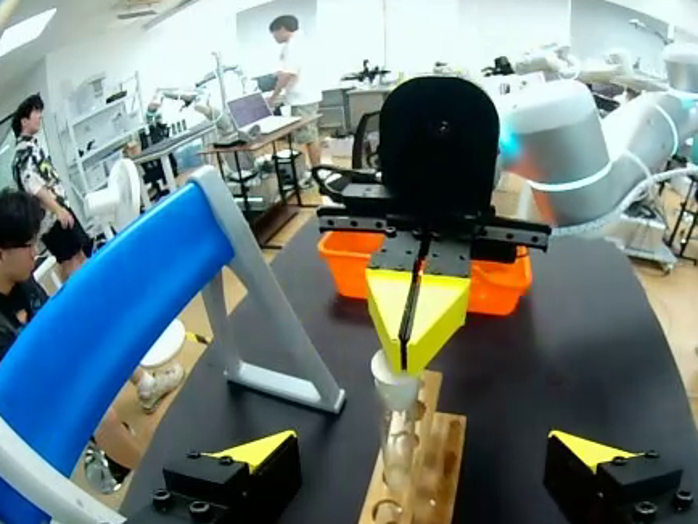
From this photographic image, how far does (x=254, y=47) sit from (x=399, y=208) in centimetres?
627.0

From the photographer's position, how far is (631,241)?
1.604m

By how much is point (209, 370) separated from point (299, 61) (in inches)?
105.03

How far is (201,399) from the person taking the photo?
15.50 inches

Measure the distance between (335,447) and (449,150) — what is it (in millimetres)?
302

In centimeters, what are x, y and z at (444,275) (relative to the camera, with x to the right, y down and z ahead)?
(4.4, 0.6, 15.2)

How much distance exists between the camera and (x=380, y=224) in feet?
0.669

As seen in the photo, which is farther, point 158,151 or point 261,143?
point 158,151

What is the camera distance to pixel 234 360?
1.302 ft

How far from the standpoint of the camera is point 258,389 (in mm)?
393

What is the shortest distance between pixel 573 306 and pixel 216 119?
2800 millimetres

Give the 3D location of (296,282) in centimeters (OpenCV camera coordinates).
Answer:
(-8.8, 3.2, 57.1)

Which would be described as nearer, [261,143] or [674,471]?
[674,471]

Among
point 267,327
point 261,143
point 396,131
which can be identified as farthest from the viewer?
point 261,143

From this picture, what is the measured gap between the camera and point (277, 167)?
2554 mm

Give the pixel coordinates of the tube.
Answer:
(396, 433)

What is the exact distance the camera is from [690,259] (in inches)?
62.02

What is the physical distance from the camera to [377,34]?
429.0 cm
